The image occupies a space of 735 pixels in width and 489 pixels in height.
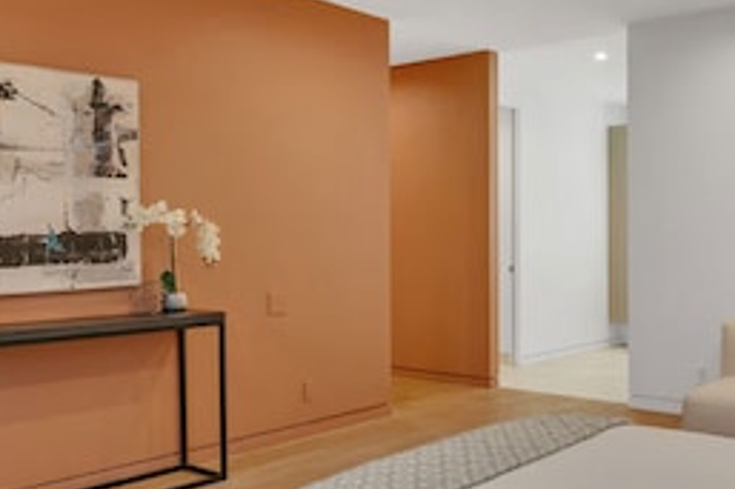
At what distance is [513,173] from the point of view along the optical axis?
804cm

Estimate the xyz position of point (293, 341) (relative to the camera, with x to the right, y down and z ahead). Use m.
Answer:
(-0.43, 0.59, 5.34)

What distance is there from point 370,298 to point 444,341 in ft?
4.80

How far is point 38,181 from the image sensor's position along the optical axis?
4128 millimetres

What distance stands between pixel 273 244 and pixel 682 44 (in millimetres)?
3020

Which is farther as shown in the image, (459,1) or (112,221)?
(459,1)

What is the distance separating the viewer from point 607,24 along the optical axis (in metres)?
5.86

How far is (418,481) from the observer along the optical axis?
2.37 meters

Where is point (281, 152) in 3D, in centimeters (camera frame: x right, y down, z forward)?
(-50, -56, 526)

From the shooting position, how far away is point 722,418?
13.9ft

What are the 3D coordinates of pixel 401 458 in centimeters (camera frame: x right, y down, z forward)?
(12, 65, 262)

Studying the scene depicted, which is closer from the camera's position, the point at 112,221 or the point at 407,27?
the point at 112,221

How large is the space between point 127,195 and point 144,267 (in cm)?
39

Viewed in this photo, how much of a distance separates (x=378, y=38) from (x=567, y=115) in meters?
3.49

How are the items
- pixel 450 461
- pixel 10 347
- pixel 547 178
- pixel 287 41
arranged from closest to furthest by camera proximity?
1. pixel 450 461
2. pixel 10 347
3. pixel 287 41
4. pixel 547 178

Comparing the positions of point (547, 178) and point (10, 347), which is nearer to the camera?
point (10, 347)

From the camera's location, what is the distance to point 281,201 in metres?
5.27

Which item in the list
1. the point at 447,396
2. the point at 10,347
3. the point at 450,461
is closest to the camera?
the point at 450,461

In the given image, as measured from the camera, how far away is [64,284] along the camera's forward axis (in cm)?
421

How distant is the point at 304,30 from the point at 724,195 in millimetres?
2912

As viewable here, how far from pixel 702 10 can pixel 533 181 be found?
3.04 metres

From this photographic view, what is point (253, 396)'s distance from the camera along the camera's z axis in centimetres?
511

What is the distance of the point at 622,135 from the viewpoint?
938 cm
